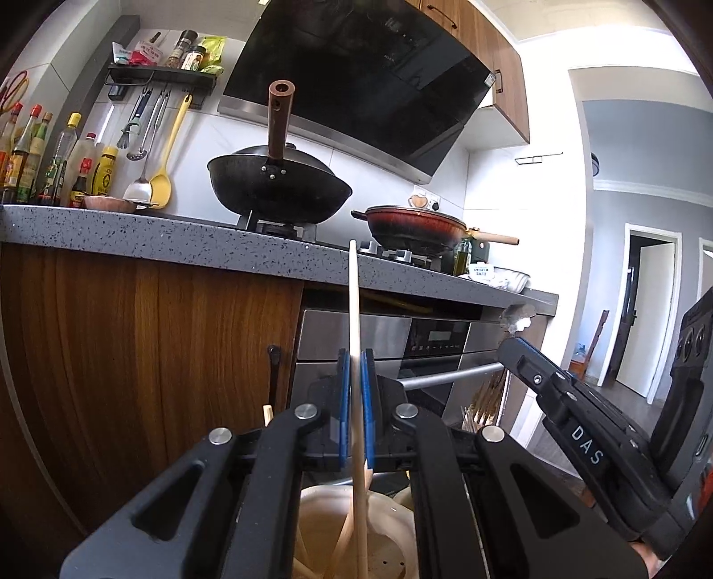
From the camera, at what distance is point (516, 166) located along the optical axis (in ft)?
3.469

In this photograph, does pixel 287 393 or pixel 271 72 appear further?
pixel 271 72

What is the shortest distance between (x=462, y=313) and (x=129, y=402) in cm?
67.4

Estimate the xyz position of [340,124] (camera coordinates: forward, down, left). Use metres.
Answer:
(0.825, -0.581, 0.044)

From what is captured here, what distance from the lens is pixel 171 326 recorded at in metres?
0.270

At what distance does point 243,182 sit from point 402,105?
701mm

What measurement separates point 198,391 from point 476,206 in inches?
54.90

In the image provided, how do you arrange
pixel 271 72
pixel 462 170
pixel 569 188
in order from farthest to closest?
pixel 462 170
pixel 569 188
pixel 271 72

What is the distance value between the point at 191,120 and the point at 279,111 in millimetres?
627

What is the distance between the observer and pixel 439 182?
1.216 meters

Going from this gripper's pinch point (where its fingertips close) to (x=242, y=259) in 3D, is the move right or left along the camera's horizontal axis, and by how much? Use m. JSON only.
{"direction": "left", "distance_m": 0.119}

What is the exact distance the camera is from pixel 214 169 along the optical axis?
49.5 centimetres

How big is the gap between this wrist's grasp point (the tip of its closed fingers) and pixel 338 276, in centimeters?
22.1

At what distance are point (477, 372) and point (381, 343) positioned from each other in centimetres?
27.6

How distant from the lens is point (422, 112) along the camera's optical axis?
2.819ft

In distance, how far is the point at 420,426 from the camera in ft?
0.230

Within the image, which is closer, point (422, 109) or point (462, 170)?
point (422, 109)

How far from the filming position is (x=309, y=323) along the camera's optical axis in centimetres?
36.6

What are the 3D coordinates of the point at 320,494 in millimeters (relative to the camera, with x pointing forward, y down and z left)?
(119, 110, 18)

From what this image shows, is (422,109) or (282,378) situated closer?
(282,378)

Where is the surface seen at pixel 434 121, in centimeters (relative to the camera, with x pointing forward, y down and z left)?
(89.4, -67.0, -31.9)

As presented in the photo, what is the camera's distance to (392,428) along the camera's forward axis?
74 millimetres

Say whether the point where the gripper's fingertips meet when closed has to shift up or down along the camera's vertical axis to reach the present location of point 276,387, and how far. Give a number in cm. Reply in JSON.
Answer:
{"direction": "down", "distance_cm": 9.0}

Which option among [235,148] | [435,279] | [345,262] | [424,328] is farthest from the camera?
[235,148]

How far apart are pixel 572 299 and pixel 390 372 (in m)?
0.884

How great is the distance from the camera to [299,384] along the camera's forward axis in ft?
1.225

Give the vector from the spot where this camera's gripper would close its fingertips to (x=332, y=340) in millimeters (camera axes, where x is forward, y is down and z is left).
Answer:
(259, 33, 30)
